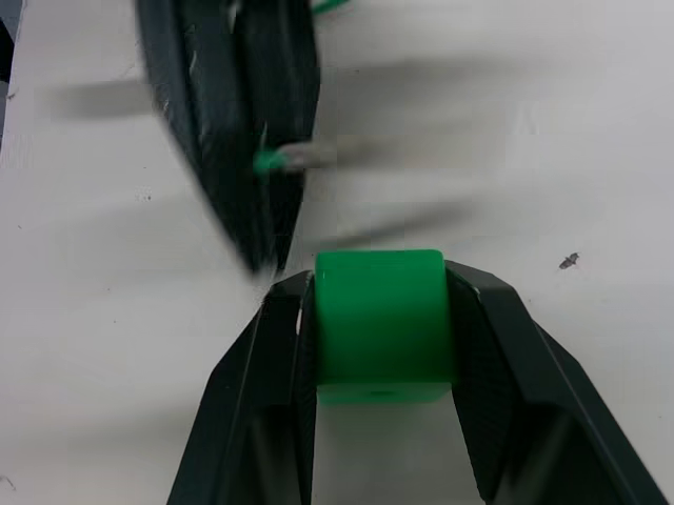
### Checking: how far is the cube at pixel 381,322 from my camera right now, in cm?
7.9

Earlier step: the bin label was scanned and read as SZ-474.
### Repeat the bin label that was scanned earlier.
The scanned bin label was SZ-474.

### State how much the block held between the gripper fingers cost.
Can't tell from the photo.

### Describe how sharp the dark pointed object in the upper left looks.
It looks blurry, with soft, smeared edges.

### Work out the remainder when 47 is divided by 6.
The remainder is 5.

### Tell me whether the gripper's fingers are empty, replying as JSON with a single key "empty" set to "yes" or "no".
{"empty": "no"}

